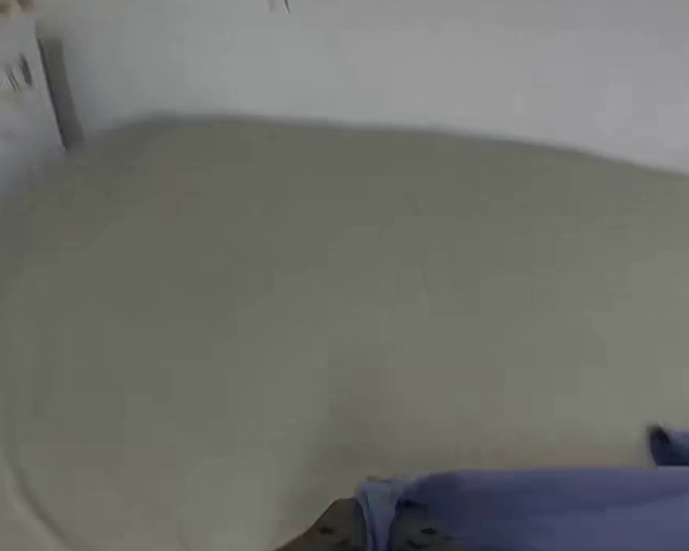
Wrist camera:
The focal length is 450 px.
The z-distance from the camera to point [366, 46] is 35.8 in.
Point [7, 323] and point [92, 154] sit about 21.6 in from each other.
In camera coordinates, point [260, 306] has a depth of 18.8 in.
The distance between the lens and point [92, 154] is 35.0 in.
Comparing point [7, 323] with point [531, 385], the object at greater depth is point [7, 323].
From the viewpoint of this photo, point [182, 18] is 36.1 in away.
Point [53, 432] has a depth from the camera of 13.8 in.
